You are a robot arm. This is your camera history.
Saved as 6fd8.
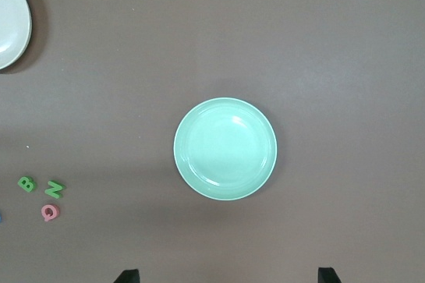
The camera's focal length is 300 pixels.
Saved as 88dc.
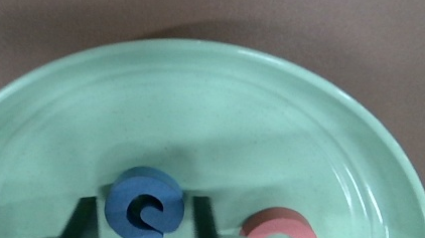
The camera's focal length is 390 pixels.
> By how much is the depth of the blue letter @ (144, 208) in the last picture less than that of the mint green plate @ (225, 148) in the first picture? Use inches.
17.7 inches.
